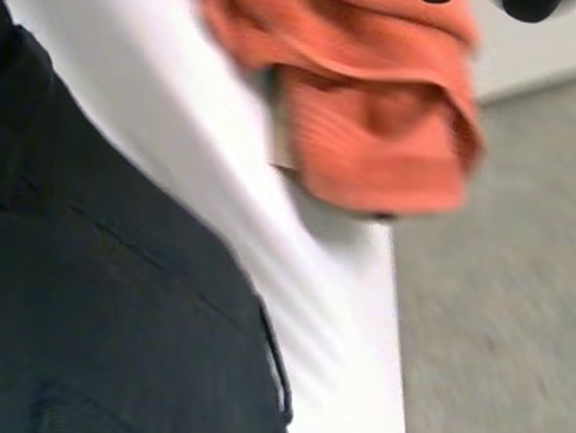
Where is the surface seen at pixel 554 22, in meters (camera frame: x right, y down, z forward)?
(0.326, -0.238, 0.789)

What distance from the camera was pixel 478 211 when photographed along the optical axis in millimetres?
807

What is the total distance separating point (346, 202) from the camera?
0.462 metres

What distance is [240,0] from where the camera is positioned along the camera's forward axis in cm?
42.8

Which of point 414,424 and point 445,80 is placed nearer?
point 445,80

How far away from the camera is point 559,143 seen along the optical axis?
81.4cm

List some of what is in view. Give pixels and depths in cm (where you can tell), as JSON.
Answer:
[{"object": "dark garment", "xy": [56, 392]}, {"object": "orange cloth", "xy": [373, 108], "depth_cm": 46.8}]

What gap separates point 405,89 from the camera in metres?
0.462

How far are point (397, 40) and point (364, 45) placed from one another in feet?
0.076

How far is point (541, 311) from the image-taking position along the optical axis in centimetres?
69.8

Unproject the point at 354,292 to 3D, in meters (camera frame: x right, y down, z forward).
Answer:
(0.063, 0.073, 0.607)

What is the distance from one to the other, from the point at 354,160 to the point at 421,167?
0.053 m

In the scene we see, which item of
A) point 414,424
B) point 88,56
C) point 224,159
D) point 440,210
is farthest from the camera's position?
point 414,424

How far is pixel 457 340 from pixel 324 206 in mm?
262

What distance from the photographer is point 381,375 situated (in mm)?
638

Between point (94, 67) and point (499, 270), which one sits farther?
point (499, 270)

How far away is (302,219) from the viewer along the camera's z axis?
1.664 ft

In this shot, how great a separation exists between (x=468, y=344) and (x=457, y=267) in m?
0.103
